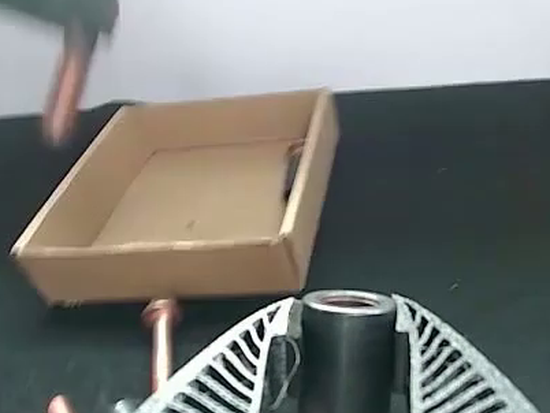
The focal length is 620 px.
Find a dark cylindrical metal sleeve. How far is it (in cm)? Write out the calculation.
Pixel: (345, 394)
Endpoints: (300, 388), (392, 393)
Size in pixels = √((392 - 300)² + (393 - 388)²) = 92 px
Actual size ≈ 1.8 cm
Depth = focal length × actual size / size in pixels = 620 × 1.8 / 92 = 12.1 cm
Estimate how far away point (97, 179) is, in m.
0.42
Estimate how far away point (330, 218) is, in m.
0.41
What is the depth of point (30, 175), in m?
0.51
